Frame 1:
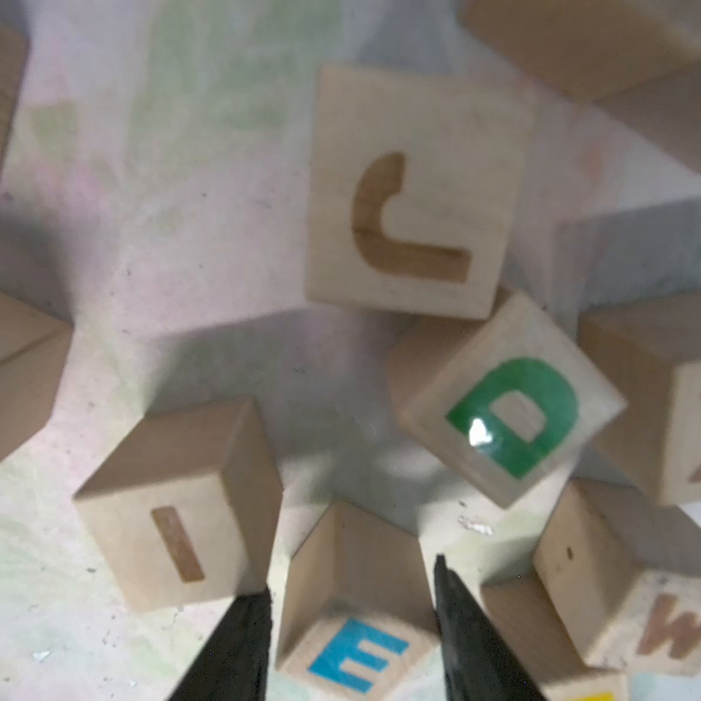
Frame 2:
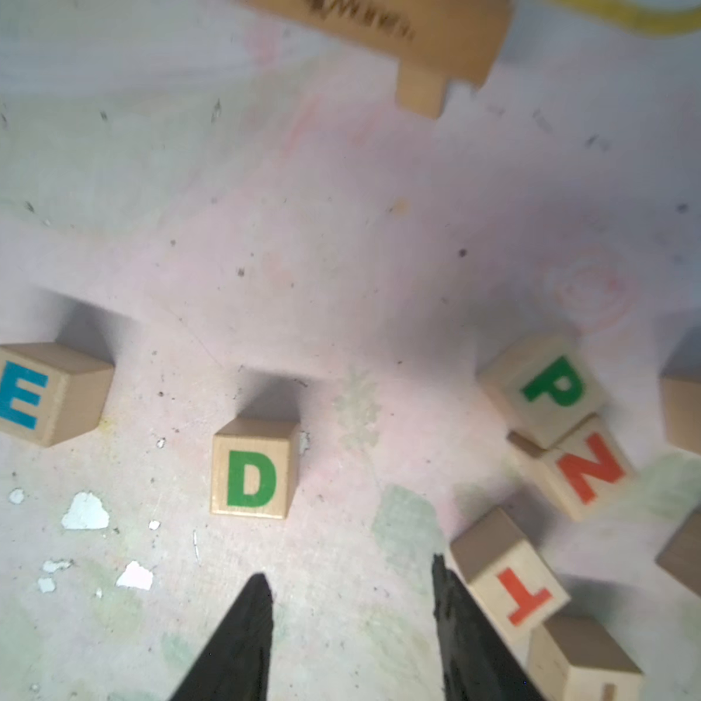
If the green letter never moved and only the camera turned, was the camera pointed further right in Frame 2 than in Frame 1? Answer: yes
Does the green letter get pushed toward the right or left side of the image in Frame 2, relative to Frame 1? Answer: left
